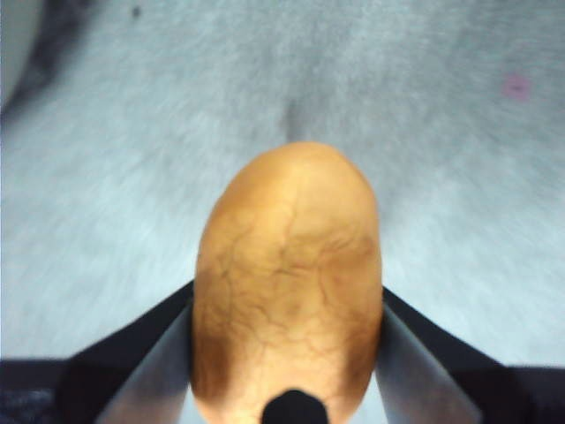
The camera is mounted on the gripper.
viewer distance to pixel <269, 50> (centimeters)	17.0
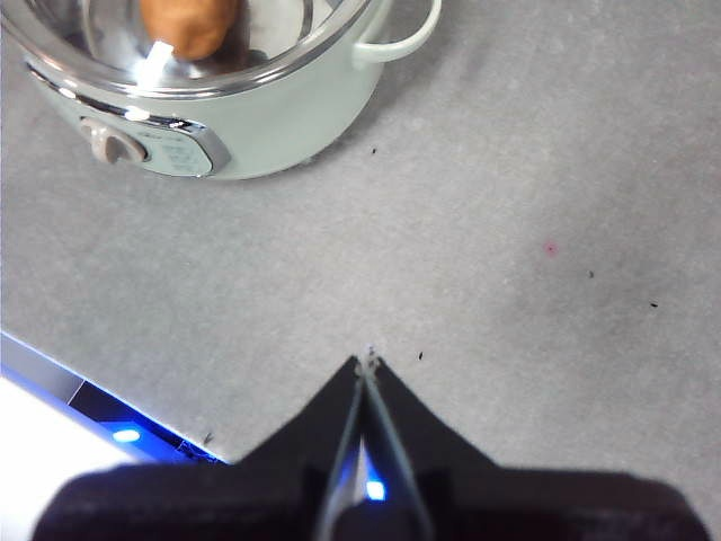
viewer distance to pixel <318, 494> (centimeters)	6.7
